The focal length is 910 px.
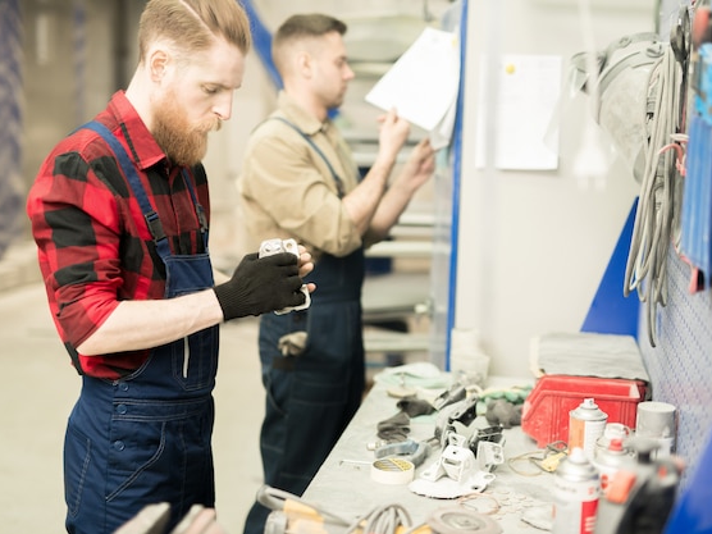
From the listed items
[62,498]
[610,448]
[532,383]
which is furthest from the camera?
[62,498]

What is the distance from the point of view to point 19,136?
27.9ft

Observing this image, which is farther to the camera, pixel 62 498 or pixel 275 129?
pixel 62 498

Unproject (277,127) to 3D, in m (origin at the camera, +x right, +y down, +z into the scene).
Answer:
(-0.28, -0.49, 3.17)

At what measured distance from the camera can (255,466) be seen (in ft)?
14.9

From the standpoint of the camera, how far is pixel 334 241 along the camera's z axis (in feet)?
9.97

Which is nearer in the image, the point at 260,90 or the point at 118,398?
the point at 118,398

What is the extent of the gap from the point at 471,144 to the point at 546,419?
0.99 meters

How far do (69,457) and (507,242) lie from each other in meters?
1.43

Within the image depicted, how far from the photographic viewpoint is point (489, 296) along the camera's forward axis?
2.82 metres

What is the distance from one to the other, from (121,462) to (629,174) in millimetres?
1665

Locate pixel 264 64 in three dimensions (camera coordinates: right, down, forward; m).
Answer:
(-0.50, -1.10, 4.96)

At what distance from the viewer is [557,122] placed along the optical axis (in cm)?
270

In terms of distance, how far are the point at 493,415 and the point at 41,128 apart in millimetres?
7614

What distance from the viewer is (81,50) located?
9273mm

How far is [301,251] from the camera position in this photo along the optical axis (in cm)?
217

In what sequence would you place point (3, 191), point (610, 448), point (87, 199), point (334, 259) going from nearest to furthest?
point (610, 448)
point (87, 199)
point (334, 259)
point (3, 191)

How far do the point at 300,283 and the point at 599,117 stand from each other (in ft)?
2.85

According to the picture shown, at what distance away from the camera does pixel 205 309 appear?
1.91 m

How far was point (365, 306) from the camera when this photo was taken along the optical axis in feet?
16.3

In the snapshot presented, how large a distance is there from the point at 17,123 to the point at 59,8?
132 cm

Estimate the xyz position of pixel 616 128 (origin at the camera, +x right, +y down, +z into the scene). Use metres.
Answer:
(0.61, -0.32, 2.12)
